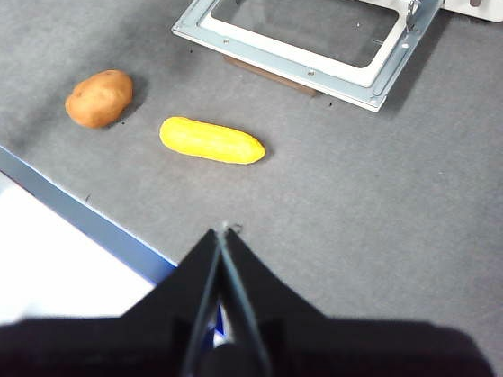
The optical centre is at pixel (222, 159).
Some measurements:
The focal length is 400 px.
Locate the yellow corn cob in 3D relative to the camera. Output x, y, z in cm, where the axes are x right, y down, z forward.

-4.4, -2.8, 48.2

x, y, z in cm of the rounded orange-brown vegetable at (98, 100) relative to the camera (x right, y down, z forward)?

-16.1, -7.8, 52.8

